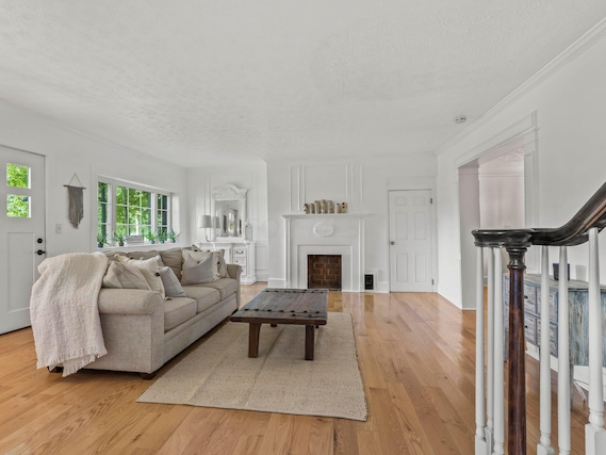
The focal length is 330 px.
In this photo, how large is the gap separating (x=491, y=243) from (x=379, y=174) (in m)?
4.75

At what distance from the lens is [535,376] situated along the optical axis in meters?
2.50

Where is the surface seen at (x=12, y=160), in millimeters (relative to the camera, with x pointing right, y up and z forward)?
(-3096, 714, 3393)

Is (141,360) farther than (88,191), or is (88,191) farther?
(88,191)

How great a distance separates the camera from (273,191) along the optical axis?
5.93 m

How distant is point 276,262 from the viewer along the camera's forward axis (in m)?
5.92

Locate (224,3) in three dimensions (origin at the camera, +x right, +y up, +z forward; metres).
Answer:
(-0.46, 1.30, 1.90)

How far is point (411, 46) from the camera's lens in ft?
7.84

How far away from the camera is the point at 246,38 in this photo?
225cm

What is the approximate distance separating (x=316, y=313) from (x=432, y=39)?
223 cm

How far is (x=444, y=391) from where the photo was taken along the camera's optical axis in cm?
223

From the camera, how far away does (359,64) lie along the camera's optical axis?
263 centimetres

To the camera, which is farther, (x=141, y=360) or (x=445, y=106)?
(x=445, y=106)

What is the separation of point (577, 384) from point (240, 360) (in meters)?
2.43

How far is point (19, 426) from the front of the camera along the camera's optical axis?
1.78 meters

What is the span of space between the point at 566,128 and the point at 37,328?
417 centimetres

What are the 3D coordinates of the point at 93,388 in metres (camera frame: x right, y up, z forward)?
(-1.45, -1.11, 2.22)

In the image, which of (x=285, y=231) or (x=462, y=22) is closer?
(x=462, y=22)

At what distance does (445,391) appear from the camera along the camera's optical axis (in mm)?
2226

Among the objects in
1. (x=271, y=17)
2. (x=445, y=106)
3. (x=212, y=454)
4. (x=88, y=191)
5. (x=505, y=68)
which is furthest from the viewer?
(x=88, y=191)

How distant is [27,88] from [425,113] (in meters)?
3.99

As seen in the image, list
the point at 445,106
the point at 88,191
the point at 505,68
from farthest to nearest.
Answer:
1. the point at 88,191
2. the point at 445,106
3. the point at 505,68

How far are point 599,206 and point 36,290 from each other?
122 inches
